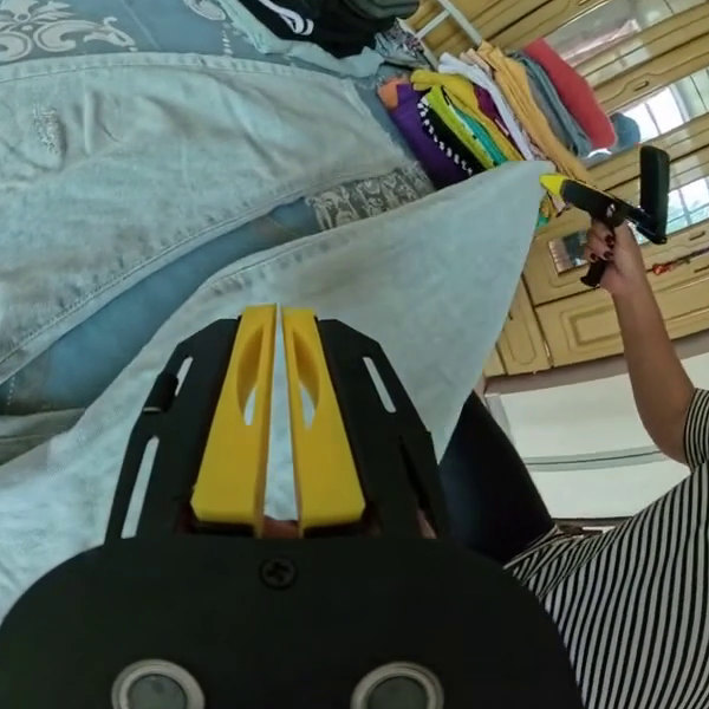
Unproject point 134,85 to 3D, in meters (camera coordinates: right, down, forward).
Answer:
(-0.206, -0.270, 0.211)

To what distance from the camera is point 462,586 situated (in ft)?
0.172

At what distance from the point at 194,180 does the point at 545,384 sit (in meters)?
1.781

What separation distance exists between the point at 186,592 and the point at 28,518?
0.634 feet

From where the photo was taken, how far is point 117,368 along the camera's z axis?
0.633 ft

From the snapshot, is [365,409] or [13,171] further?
[13,171]

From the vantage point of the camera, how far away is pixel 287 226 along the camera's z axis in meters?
0.323

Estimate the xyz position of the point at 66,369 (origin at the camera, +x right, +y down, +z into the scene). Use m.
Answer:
(-0.189, 0.015, 0.167)

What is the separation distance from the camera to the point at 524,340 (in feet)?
5.228

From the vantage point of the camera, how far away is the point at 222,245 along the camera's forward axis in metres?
0.267

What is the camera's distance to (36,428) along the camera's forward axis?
0.475 feet

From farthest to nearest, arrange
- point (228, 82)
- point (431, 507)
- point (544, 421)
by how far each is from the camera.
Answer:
point (544, 421) → point (228, 82) → point (431, 507)

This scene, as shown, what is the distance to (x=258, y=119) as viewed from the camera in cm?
31.0

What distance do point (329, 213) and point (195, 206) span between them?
0.557 feet

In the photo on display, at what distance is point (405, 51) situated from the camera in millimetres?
584

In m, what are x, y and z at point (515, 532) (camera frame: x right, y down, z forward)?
(0.222, 0.233, 0.389)

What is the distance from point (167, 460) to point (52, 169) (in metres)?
0.268

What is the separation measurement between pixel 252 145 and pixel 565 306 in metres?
1.534

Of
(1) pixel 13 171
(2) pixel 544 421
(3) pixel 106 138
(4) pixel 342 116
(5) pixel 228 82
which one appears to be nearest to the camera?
(1) pixel 13 171

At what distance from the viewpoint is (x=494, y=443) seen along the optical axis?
0.436 meters

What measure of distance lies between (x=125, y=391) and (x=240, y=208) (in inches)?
7.67

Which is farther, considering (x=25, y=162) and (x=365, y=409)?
(x=25, y=162)

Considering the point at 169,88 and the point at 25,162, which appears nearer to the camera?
the point at 25,162
